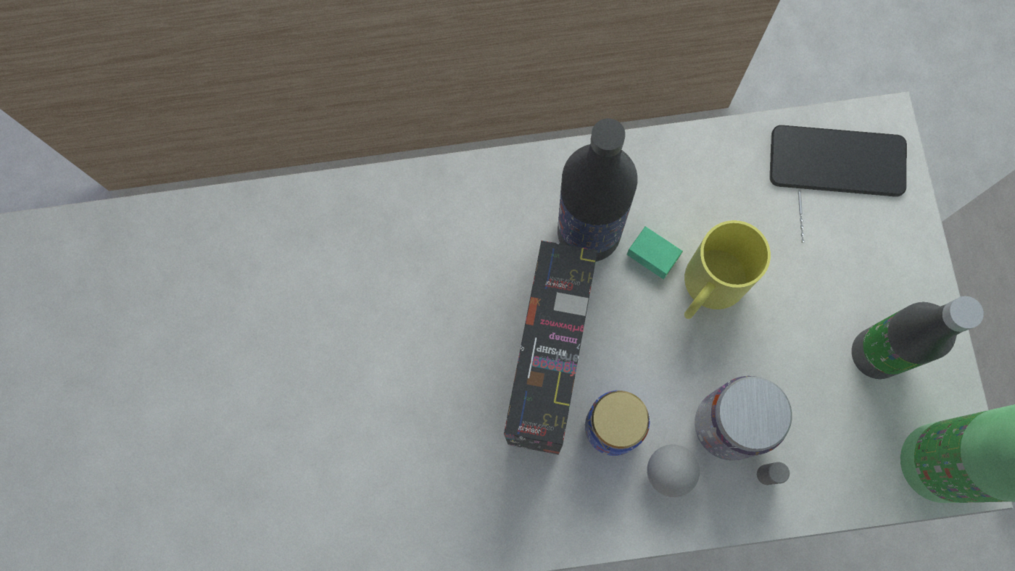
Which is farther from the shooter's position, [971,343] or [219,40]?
[219,40]

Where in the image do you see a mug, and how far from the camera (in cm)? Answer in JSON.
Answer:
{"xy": [728, 262], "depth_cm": 111.8}

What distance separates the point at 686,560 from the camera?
6.067 feet

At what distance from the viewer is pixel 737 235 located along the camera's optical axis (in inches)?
41.47

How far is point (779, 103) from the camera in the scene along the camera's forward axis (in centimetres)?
206.3

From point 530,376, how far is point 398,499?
0.248 m

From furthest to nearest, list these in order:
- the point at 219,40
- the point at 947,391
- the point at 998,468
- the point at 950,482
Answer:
the point at 219,40
the point at 947,391
the point at 950,482
the point at 998,468

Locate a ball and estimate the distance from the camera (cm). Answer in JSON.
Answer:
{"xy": [673, 470], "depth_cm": 101.3}

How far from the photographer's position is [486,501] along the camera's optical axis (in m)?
1.066

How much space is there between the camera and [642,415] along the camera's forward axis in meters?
0.990

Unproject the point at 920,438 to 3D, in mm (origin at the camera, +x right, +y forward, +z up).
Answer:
(444, 1024, -165)

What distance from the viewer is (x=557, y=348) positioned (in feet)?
3.091

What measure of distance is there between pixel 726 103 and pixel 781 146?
933 mm

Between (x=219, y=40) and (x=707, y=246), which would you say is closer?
(x=707, y=246)

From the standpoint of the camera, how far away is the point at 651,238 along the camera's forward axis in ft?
3.627

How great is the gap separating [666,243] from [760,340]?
0.155 meters

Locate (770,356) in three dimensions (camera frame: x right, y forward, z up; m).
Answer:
(0.302, 1.095, -0.081)

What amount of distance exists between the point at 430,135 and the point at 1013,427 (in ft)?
4.532

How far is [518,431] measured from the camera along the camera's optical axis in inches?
36.39
